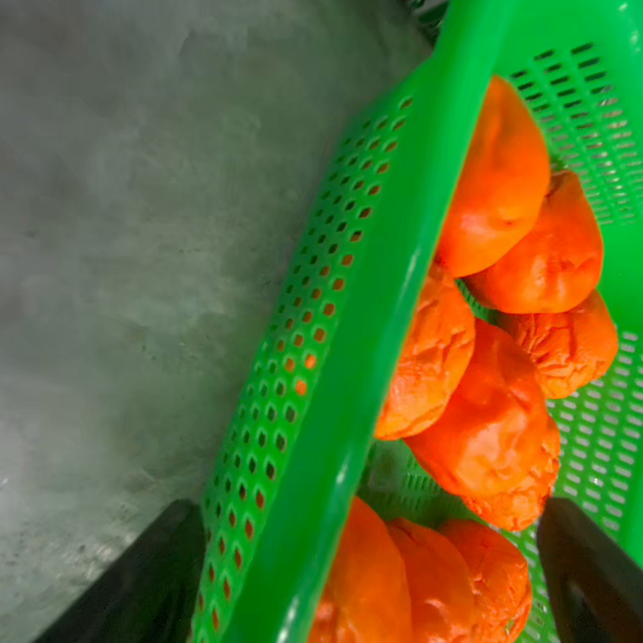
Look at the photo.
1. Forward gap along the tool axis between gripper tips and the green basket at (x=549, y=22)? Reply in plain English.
Ignoring sideways offset, the green basket at (x=549, y=22) is ahead of the fingertips along the tool axis by 107 millimeters.
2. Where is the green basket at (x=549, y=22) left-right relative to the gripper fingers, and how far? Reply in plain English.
Lining my fingers up with the green basket at (x=549, y=22) takes a sideways move of 63 millimeters to the right.
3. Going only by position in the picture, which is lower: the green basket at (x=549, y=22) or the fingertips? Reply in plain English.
In the picture, the fingertips appear lower than the green basket at (x=549, y=22).
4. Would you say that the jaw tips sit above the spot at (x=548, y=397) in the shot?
No.
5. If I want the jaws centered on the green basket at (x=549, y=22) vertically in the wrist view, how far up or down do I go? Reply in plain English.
Aligning the fingers with the green basket at (x=549, y=22), as seen in the wrist camera, takes a vertical move of 95 millimeters up.
